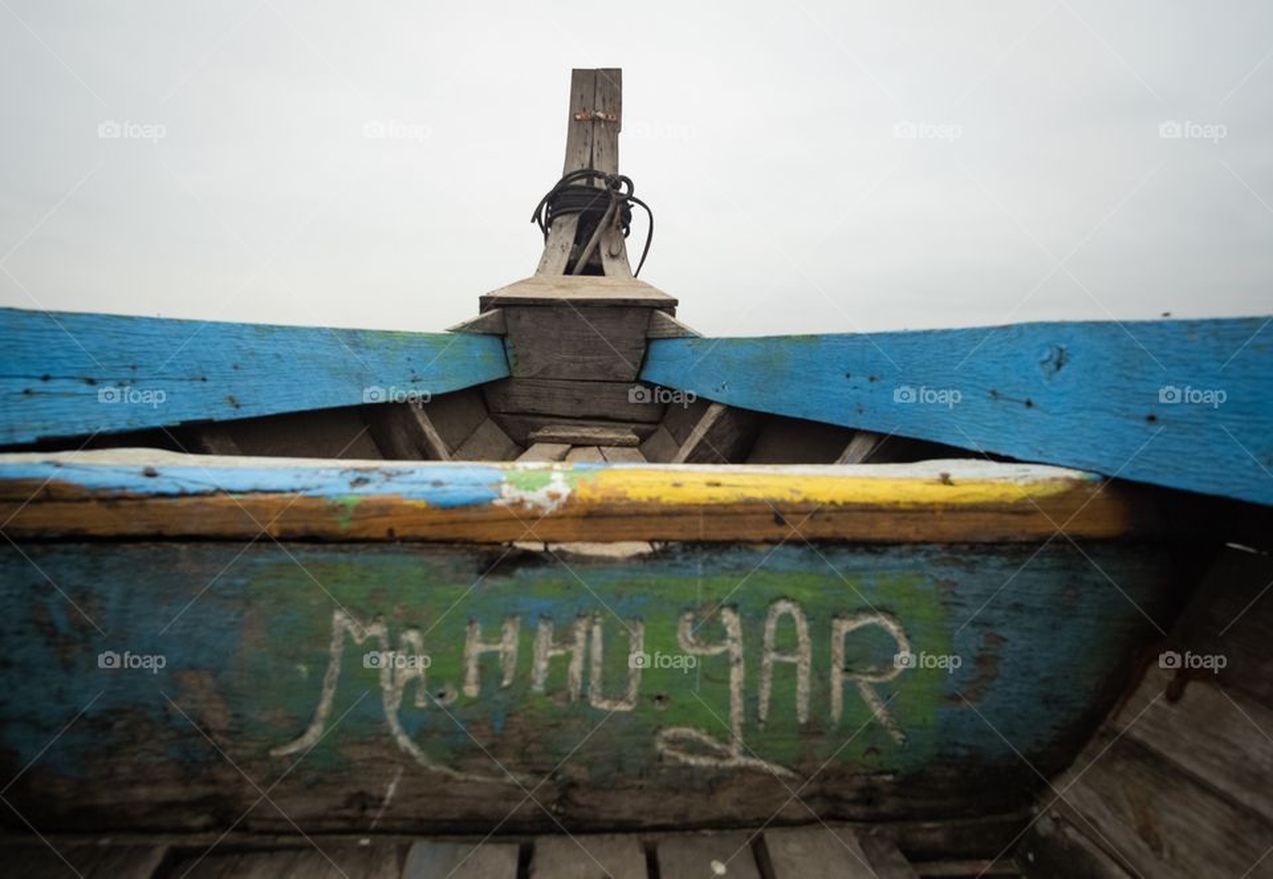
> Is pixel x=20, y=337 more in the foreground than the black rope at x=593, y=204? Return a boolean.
true
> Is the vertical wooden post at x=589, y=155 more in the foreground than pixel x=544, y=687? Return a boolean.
false
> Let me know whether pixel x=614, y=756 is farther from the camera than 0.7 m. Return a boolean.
false
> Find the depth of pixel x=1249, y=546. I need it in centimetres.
30.7 cm
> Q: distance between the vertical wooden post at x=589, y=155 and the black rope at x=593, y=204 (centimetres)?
14.4 cm
